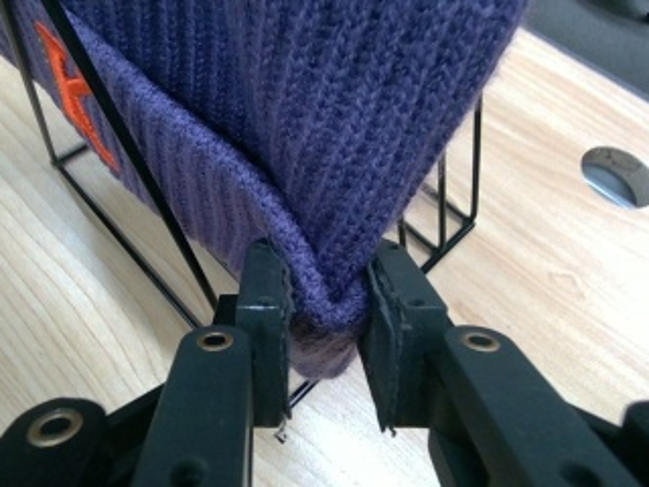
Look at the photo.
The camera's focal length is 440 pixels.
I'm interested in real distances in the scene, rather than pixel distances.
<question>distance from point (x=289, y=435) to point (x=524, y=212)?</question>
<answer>Approximately 19.0 centimetres.</answer>
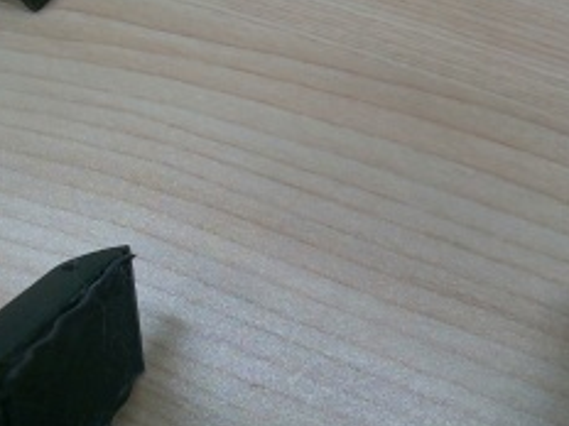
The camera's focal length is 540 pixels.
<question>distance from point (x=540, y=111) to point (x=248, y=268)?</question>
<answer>Approximately 7.7 centimetres.</answer>
